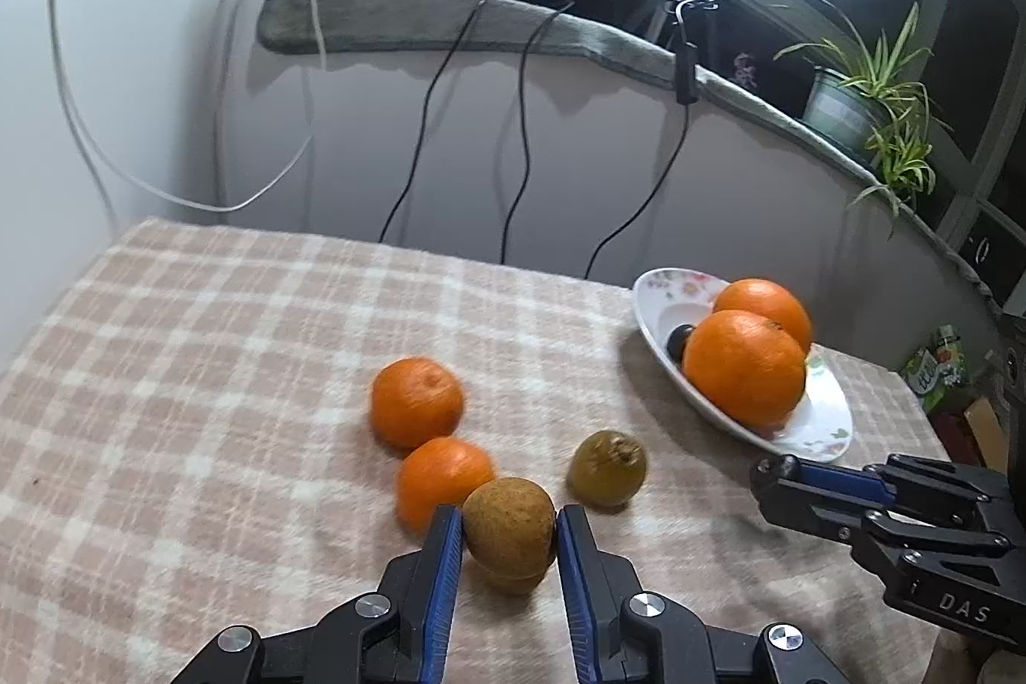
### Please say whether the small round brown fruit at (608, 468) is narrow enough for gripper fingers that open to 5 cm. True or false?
True.

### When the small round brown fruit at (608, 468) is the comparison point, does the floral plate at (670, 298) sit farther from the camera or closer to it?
Farther.

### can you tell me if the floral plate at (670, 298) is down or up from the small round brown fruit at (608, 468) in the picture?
Up.

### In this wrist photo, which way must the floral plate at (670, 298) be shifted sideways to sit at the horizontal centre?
Left.

